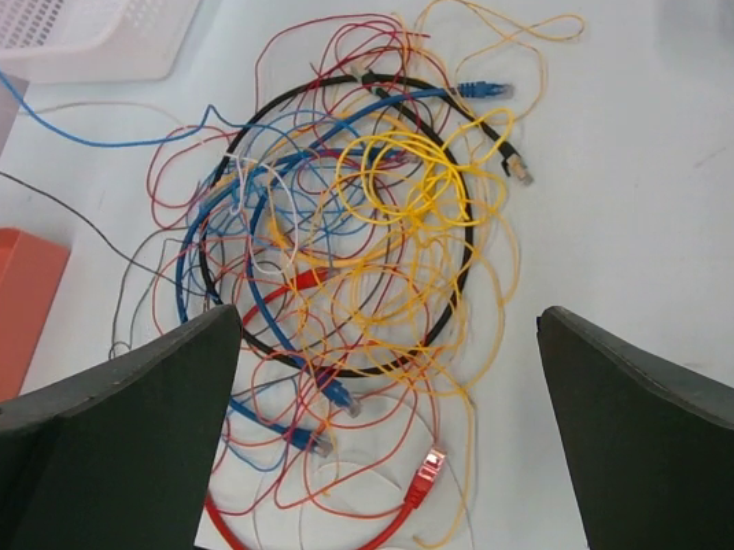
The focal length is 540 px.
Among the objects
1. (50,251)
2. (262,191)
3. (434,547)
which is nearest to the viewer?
(434,547)

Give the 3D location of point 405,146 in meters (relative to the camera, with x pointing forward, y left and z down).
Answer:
(0.434, -0.032, -0.105)

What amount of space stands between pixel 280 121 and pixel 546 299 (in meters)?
0.316

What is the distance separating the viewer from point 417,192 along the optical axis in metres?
0.431

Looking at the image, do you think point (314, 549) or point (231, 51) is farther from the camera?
point (231, 51)

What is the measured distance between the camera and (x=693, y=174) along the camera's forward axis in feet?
1.131

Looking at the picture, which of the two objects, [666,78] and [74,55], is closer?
[666,78]

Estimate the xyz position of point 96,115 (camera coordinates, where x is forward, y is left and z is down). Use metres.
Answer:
(0.680, 0.339, -0.200)

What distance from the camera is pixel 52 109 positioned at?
2.400 feet

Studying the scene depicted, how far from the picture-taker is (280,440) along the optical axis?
1.374 ft

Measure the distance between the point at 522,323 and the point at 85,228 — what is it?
498mm

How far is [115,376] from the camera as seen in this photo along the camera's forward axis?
0.098 meters

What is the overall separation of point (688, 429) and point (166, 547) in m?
0.096

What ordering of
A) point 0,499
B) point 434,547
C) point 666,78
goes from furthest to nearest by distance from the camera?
point 666,78, point 434,547, point 0,499

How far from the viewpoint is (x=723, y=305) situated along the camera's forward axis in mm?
314

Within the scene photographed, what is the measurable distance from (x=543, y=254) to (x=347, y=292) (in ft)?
0.505

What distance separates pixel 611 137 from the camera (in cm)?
37.7

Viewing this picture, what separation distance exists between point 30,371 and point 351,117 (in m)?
0.430

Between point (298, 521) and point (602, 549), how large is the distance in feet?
1.070

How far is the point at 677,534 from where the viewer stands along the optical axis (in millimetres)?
78

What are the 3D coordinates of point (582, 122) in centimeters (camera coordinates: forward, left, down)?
(39.1, -16.2, -11.4)

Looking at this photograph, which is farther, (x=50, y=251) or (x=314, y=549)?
(x=50, y=251)

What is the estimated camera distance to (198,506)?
123mm
